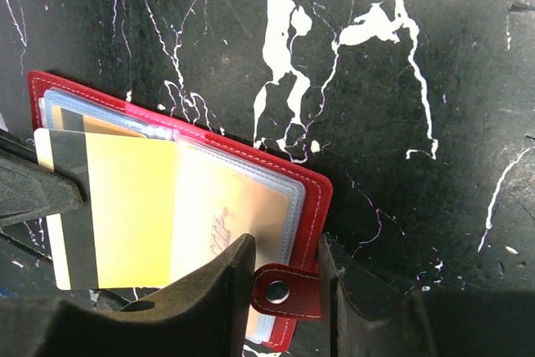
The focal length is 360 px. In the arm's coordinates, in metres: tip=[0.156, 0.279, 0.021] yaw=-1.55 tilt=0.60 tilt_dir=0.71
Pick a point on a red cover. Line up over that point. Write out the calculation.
Red cover: pixel (43, 81)
Spot straight below the gripper: (284, 242)
Gap right in the image ≈ -0.131 m
Gap up in the image ≈ 0.060 m
Image right, in the arm's axes = (cos(yaw), sin(yaw)) = (cos(-1.55), sin(-1.55)) = (0.021, -1.000)
Image up, in the arm's axes = (-sin(yaw), cos(yaw)) = (1.000, 0.021)
Move = gap right × image right + gap up × image up = -0.131 × (0.021, -1.000) + 0.060 × (1.000, 0.021) = (0.057, 0.132) m
Target = tip + move = (0.156, 0.279) + (0.057, 0.132) = (0.213, 0.411) m
Length of the move = √(0.057² + 0.132²) = 0.144 m
Lined up before moving (within 0.02 m)? 0.144 ≥ 0.02, so no
